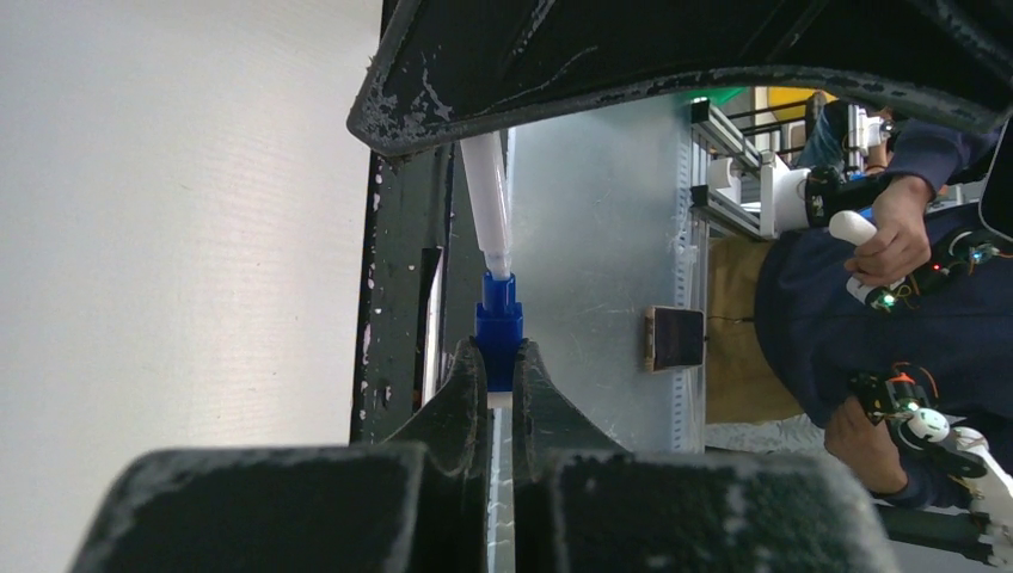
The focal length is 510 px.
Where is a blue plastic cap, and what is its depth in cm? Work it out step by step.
Pixel: (497, 310)
Edges: (476, 331), (522, 331)
Size in the image = 522 - 476 = 46 px
Physical size ~ 1.2 cm
Distance from the camera = focal length * physical size / size in the image = 510 * 1.2 / 46 = 13.3 cm
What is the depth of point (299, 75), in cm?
28.6
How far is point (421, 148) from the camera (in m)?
0.113
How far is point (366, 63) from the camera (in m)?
0.320
